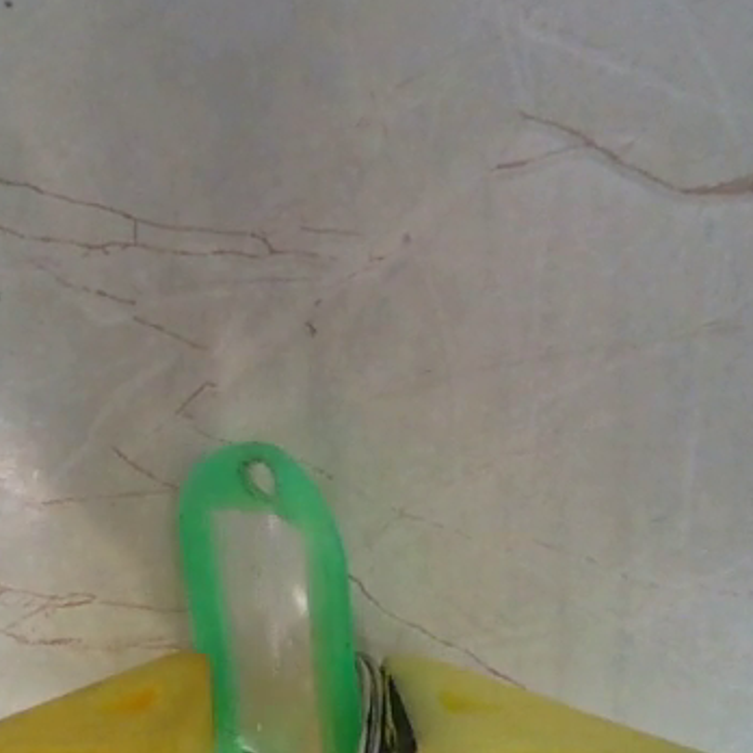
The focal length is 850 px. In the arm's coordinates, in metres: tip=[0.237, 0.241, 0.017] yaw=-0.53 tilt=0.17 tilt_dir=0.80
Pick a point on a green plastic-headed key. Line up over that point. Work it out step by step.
Green plastic-headed key: at (267, 583)
Where the gripper would land: (295, 700)
Error right in the picture ≈ -0.002 m
Error up in the picture ≈ 0.015 m
Picture right, in the arm's axes = (cos(yaw), sin(yaw)) = (cos(-0.53), sin(-0.53)) = (0.863, -0.506)
Picture up, in the arm's axes = (-sin(yaw), cos(yaw)) = (0.506, 0.863)
Move = error right × picture right + error up × picture up = -0.002 × (0.863, -0.506) + 0.015 × (0.506, 0.863) = (0.006, 0.014) m
Target = tip + move = (0.237, 0.241) + (0.006, 0.014) = (0.243, 0.255) m
Length of the move = √(0.006² + 0.014²) = 0.015 m
Lined up before moving (within 0.02 m)? 0.015 < 0.02, so yes
